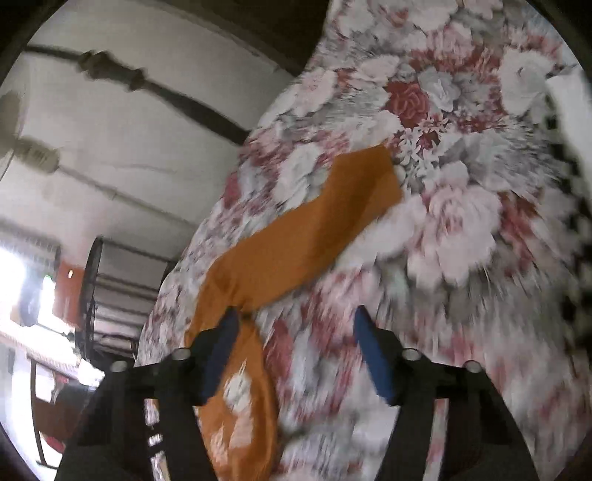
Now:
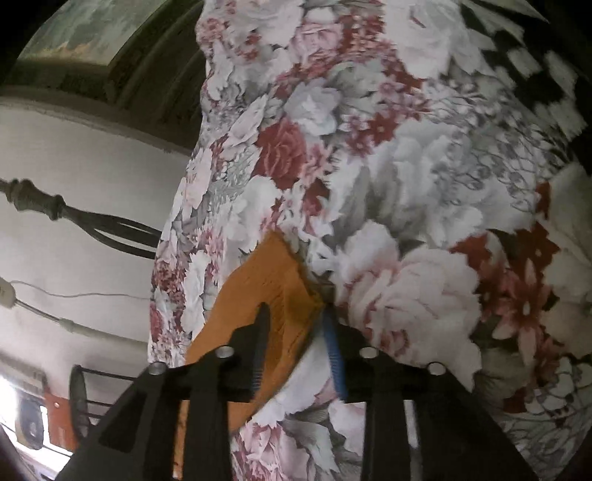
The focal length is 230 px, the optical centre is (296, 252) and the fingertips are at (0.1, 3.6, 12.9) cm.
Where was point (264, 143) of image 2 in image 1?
[393, 91]
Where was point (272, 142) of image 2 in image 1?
[400, 94]
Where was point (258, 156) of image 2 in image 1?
[387, 97]
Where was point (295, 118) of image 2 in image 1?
[426, 89]
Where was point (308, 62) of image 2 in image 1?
[441, 55]
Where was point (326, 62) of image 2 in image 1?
[454, 65]
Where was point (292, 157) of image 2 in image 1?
[416, 111]
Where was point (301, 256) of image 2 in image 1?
[409, 166]
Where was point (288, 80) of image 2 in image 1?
[422, 58]
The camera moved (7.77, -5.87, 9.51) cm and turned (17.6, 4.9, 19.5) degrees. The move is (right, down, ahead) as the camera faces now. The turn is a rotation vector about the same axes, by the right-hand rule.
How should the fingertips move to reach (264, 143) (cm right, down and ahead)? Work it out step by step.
In image 1: (393, 91)
Lens distortion: too large to triangulate
Depth by eye ≈ 21.1 cm
Right of the camera ≈ -3.2 cm
Down from the camera ≈ -11.0 cm
From the fingertips = (right, down, depth) − fingertips = (-3.2, -11.0, 21.1) − (0.1, 3.6, 12.9) = (-3.3, -14.6, 8.2) cm
Between the fingers? no
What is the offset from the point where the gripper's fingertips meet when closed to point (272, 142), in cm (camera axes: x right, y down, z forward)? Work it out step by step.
In image 1: (400, 94)
Lens distortion: too large to triangulate
Depth by eye ≈ 20.1 cm
Right of the camera ≈ -2.3 cm
Down from the camera ≈ -10.5 cm
From the fingertips = (right, down, depth) − fingertips = (-2.3, -10.5, 20.1) − (0.1, 3.6, 12.9) = (-2.4, -14.1, 7.2) cm
Between the fingers? no
